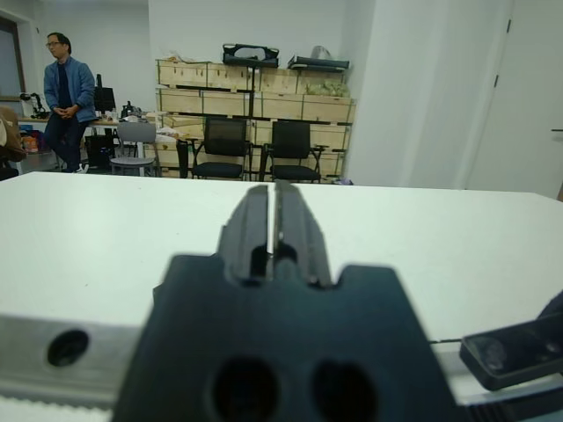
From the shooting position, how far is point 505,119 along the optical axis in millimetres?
1855

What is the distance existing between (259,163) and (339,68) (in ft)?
3.520

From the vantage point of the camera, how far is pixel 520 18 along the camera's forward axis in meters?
1.702

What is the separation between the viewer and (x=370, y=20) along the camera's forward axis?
1971mm

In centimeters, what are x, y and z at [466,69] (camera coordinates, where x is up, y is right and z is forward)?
(112.9, 157.6, 200.8)

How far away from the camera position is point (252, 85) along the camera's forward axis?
210.7 centimetres

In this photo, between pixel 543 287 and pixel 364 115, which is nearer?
pixel 543 287

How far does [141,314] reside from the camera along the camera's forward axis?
0.685 feet

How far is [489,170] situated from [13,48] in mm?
5305

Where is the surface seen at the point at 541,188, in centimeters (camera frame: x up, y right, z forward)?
(15.0, 172.3, 157.7)

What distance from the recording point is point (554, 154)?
58.83 inches

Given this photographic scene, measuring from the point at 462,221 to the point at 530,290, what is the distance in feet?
0.735

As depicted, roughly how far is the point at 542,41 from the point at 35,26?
16.035 ft

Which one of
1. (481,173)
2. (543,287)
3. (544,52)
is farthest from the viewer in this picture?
(481,173)

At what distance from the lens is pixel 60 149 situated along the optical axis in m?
2.368

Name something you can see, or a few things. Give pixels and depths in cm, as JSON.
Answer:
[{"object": "person", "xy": [64, 88], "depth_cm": 218.9}]

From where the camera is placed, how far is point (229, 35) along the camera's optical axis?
8.081ft

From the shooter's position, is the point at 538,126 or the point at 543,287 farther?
the point at 538,126
